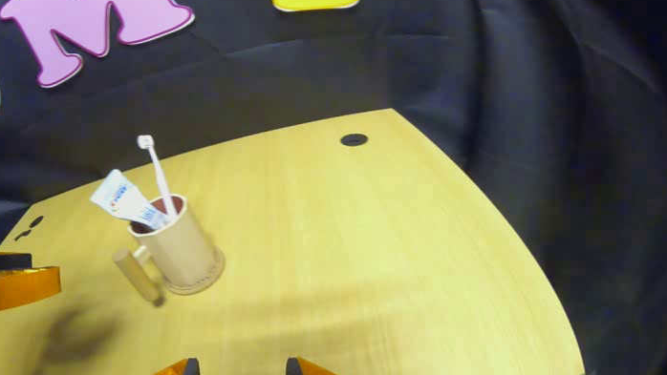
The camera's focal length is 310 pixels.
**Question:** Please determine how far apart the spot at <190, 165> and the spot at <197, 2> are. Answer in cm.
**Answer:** roughly 40.3 cm

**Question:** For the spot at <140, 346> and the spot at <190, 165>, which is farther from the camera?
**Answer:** The spot at <190, 165> is more distant.

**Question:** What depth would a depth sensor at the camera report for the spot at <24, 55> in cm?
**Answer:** It's about 33.2 cm away.

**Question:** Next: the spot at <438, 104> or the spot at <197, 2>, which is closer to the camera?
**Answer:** The spot at <197, 2> sits closer.

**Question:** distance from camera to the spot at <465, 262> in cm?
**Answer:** Maybe 31.2 cm.

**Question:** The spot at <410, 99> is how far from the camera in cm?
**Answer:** Around 70.0 cm.

